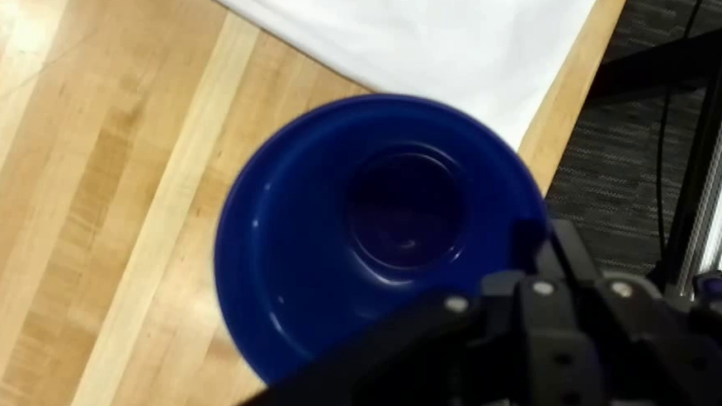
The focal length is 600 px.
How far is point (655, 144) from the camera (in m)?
1.640
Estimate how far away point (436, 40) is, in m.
0.477
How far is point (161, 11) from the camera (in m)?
0.453
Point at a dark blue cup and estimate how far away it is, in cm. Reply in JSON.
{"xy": [384, 195], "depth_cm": 21.2}
